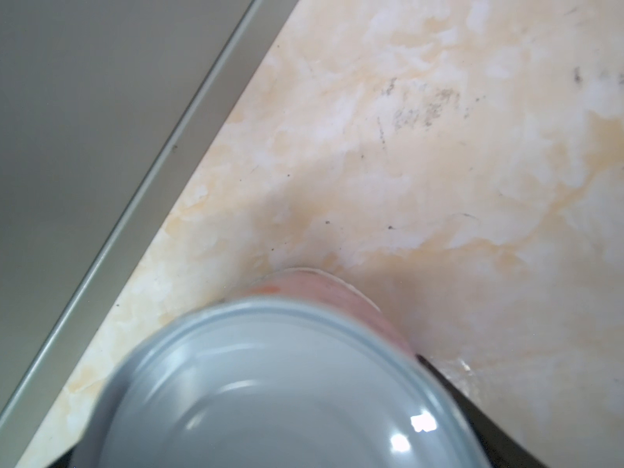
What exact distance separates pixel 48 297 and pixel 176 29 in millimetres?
92

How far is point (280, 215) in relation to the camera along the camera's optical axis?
10.9 centimetres

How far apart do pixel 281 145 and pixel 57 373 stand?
0.130 metres

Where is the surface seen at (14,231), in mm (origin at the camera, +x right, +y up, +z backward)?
(-78, 0, -62)

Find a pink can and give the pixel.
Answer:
(293, 385)

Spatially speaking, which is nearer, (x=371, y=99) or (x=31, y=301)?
(x=31, y=301)

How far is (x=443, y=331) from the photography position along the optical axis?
103 millimetres

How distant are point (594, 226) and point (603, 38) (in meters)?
0.067

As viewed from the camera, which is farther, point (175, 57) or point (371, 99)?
point (371, 99)

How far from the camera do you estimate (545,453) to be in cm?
10.0

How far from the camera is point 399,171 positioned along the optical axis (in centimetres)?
10.7

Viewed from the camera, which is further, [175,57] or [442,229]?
[442,229]

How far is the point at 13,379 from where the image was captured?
3.44 inches

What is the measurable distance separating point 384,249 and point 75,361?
14.0 centimetres

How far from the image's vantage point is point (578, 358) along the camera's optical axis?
0.100 meters

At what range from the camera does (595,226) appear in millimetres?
102

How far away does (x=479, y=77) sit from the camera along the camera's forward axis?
4.22 inches

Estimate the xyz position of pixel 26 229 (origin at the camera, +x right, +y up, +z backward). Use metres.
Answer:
(-0.077, 0.001, -0.065)
